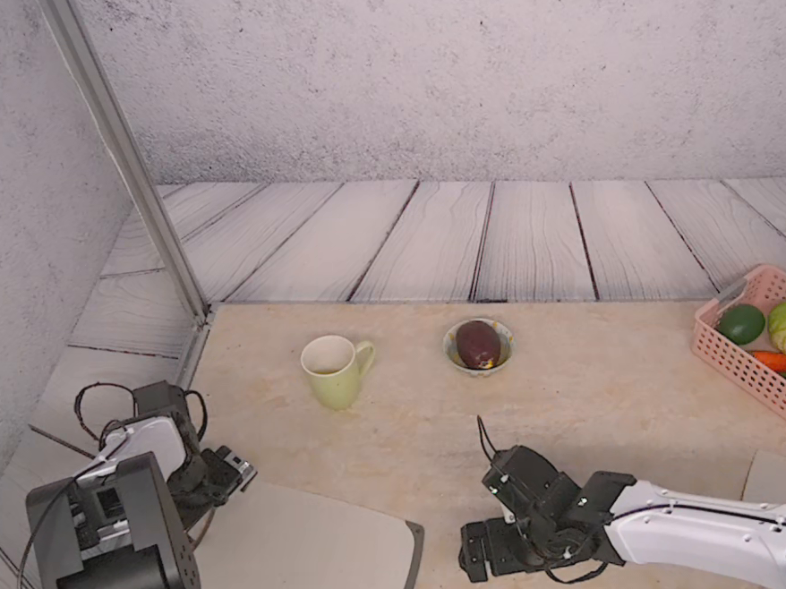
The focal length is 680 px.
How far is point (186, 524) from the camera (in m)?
0.849
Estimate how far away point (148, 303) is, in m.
1.113
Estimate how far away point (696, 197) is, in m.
1.102
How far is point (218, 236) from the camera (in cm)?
116.1
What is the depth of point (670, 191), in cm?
109.3
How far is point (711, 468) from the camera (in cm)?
101.9
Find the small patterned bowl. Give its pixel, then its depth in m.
(479, 347), 1.089 m
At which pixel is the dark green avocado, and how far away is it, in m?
(741, 324), 1.151 m
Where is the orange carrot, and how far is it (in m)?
(783, 366), 1.022 m
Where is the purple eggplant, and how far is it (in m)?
(478, 343), 1.100 m
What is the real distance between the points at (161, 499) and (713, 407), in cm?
84.2
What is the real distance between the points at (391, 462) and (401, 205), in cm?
41.9
